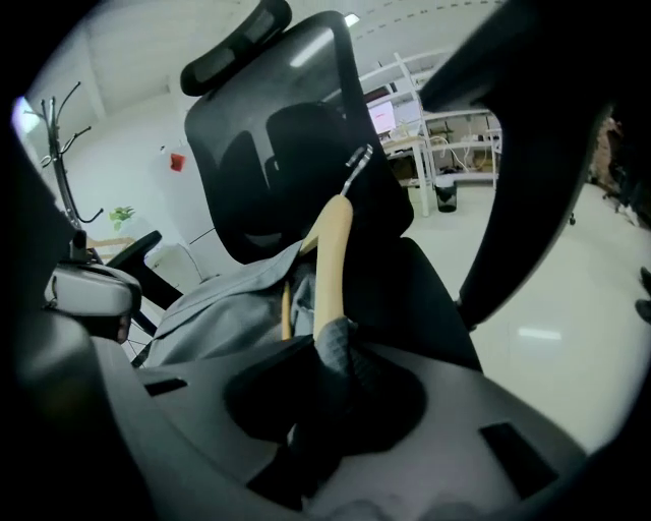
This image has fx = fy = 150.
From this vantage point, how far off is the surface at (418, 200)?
around 163.0 centimeters

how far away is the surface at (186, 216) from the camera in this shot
around 100.7 centimeters

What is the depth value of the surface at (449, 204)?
around 118.6 centimeters

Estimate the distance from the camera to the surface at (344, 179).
around 26.2 centimeters

